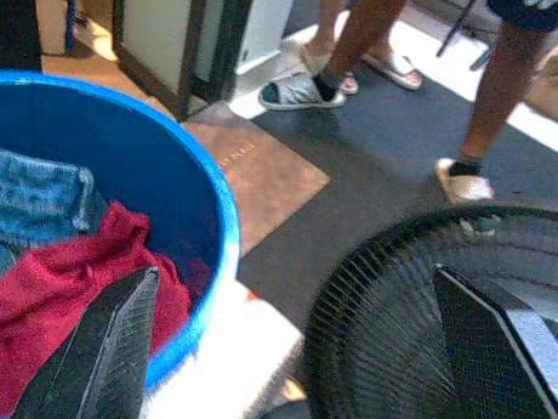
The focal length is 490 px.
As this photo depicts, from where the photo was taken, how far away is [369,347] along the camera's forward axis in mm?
428

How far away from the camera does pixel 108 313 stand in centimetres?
8.5

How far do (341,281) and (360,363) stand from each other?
7.7 centimetres

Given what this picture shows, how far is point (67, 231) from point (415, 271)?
302 mm

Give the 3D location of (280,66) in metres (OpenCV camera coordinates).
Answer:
(0.004, -0.444, 1.557)

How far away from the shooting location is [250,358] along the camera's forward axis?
0.635 meters

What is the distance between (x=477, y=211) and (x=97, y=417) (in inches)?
12.60

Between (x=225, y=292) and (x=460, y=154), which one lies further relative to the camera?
(x=460, y=154)

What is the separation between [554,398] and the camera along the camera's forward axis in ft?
0.234

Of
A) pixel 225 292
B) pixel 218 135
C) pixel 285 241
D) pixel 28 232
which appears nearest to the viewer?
pixel 225 292

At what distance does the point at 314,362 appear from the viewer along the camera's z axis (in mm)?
464

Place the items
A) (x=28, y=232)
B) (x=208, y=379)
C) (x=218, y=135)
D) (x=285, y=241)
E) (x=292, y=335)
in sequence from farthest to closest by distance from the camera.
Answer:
(x=218, y=135) → (x=285, y=241) → (x=292, y=335) → (x=208, y=379) → (x=28, y=232)

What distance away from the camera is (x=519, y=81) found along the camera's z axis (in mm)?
1155

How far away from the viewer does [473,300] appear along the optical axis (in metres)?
0.096

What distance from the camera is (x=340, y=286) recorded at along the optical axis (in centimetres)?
42.9

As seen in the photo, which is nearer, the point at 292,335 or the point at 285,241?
the point at 292,335

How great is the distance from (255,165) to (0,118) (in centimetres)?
81.3

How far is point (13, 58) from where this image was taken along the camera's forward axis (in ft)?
1.535

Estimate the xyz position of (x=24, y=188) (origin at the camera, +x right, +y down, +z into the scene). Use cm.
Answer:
(-22.2, -1.8, 41.9)

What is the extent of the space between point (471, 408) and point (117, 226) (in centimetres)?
41.7

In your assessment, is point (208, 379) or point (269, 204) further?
point (269, 204)

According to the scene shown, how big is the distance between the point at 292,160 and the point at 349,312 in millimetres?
860

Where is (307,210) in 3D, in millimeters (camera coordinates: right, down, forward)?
(65, 4, 1165)
